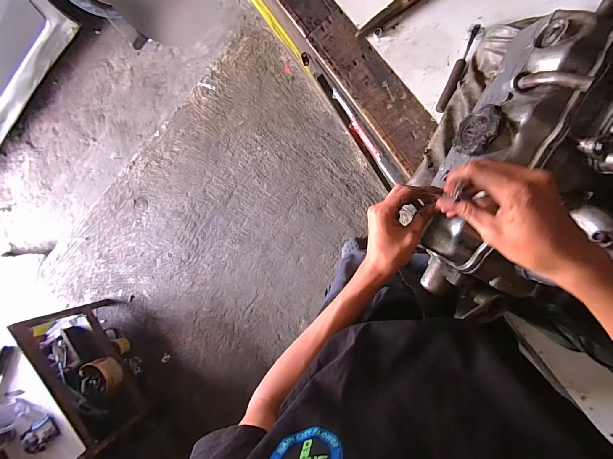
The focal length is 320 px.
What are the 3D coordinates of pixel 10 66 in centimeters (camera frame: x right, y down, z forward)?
(-131.3, -72.3, 141.7)

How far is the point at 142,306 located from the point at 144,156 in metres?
0.739

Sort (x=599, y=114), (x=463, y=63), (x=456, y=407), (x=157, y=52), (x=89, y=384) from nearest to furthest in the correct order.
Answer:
1. (x=456, y=407)
2. (x=599, y=114)
3. (x=463, y=63)
4. (x=89, y=384)
5. (x=157, y=52)

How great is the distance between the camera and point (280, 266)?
144.0 centimetres

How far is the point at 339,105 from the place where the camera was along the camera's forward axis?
0.889m

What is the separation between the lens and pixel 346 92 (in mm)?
703

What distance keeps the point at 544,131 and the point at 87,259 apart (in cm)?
189.7

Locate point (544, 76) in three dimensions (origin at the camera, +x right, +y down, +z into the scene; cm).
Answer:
(25.7, -16.6, 33.9)

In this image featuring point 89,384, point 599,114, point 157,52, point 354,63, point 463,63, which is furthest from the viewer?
point 157,52

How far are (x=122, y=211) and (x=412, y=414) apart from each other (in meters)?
1.676

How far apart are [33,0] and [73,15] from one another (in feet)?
0.541

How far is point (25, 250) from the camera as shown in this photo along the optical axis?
1.861 metres

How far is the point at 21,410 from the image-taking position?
45.89 inches

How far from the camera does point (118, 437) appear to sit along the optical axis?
4.613ft

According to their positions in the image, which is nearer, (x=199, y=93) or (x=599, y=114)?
(x=599, y=114)

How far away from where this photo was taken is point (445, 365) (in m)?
0.329

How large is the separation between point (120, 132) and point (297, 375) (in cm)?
174.9

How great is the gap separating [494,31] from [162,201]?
145.4 centimetres

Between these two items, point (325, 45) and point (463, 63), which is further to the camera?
point (325, 45)

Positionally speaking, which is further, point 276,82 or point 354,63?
point 276,82

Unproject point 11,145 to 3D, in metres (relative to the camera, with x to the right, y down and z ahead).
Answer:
(-1.667, -0.472, 1.803)

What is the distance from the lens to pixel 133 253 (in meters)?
1.598

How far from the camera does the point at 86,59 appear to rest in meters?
1.667
